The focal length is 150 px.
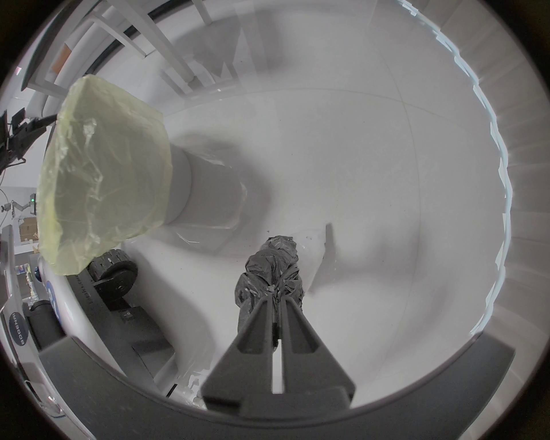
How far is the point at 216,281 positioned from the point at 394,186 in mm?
404

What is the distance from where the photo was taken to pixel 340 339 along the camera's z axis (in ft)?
0.88

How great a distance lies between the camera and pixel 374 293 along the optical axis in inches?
9.99

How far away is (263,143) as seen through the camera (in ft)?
0.84

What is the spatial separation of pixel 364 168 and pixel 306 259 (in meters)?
0.20

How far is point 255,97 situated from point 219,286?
1.312 feet

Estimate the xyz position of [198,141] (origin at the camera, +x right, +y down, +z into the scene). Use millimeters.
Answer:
(-160, -168, 271)

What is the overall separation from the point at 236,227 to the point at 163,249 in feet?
0.65

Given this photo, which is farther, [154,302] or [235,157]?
[154,302]

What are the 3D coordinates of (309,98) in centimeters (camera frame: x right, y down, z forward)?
(7.0, -24.4, 24.1)

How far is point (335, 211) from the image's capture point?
25.3cm

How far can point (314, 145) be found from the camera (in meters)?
0.25

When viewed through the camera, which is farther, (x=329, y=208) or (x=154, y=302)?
(x=154, y=302)

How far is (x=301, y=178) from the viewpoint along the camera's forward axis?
0.26m

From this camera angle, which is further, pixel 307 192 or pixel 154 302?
pixel 154 302

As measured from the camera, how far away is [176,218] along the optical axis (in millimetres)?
288

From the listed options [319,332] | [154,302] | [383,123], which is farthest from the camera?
[154,302]

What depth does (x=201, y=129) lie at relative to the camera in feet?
0.88

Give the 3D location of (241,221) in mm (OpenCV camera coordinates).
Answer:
(-61, 0, 272)

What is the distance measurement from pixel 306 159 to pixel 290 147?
37 mm

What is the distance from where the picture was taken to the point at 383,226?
9.58 inches

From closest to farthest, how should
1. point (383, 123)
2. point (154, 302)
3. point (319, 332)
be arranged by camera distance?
1. point (383, 123)
2. point (319, 332)
3. point (154, 302)

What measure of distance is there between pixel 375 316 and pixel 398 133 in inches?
15.75
